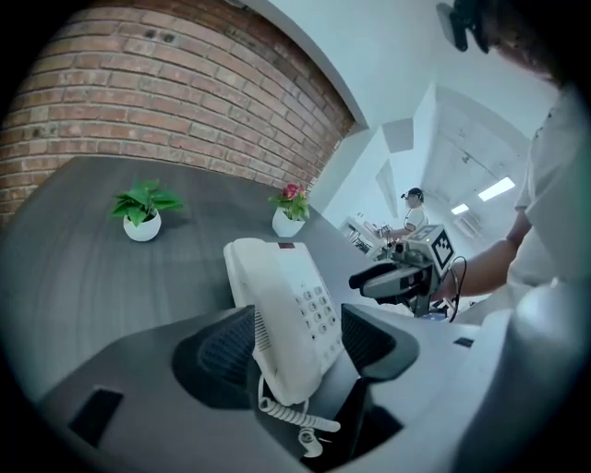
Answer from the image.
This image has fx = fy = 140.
camera range to the phone at (286, 296) = 157 mm
camera-to-surface at (380, 174) distance = 1487 mm
the surface at (400, 293) z distance from camera = 172 mm
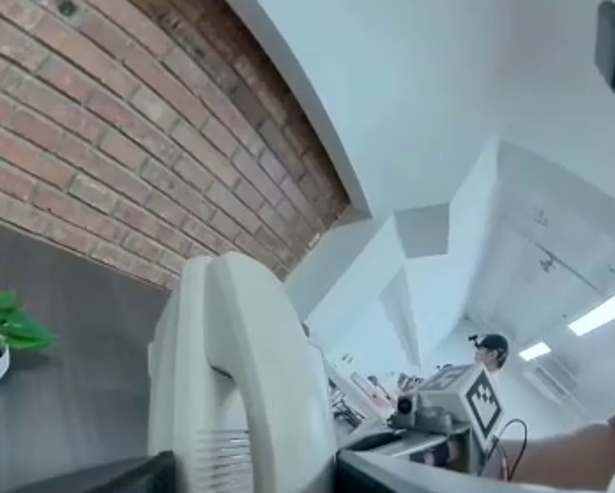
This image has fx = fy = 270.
camera range to the surface at (122, 405) = 247 mm
camera-to-surface at (184, 377) distance = 78 mm
the surface at (400, 295) z distance from camera = 1913 mm
